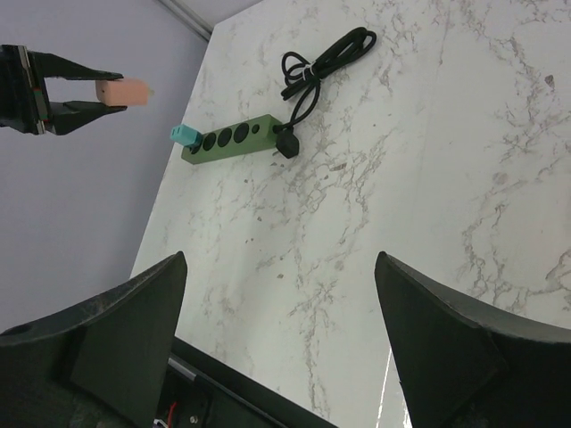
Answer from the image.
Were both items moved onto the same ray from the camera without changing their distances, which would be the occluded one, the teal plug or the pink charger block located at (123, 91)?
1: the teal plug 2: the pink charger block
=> 1
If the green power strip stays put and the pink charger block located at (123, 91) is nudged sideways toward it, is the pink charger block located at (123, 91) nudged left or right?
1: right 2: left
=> 1
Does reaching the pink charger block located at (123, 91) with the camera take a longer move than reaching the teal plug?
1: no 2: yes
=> 1
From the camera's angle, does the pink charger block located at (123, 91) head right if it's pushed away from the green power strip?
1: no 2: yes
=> 1
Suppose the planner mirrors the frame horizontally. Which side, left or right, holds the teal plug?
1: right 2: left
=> 1
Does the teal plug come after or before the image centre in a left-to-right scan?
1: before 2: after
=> 1
